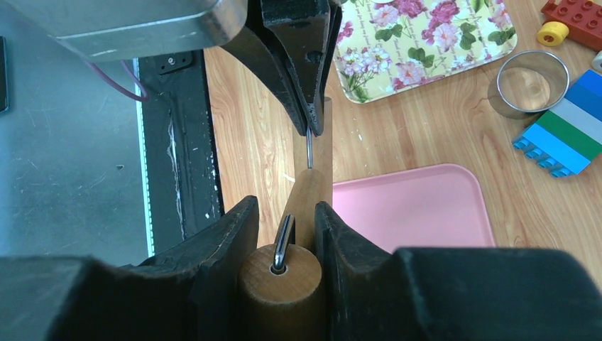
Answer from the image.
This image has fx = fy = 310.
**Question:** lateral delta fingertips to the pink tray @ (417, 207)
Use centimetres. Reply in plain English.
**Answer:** Looks like 15.3 cm to the right.

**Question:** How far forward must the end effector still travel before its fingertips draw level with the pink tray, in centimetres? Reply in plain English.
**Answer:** About 12.2 cm.

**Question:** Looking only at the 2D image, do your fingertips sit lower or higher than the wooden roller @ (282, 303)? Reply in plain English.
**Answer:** The fingertips are higher in the 2D image.

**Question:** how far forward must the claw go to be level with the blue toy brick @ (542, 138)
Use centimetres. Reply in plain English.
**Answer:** Close to 15.1 cm.

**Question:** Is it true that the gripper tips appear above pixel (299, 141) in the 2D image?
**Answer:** No.

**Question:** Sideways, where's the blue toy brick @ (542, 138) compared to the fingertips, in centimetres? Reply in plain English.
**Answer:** 26.8 cm to the right, roughly.

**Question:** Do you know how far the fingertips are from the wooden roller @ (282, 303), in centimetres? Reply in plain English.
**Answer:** roughly 6.0 cm

